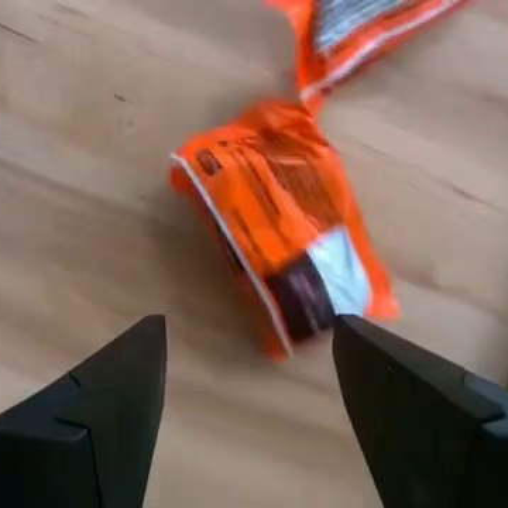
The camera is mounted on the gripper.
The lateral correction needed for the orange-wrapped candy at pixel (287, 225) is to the right.
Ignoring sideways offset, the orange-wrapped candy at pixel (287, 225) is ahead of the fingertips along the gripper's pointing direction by 4 cm.
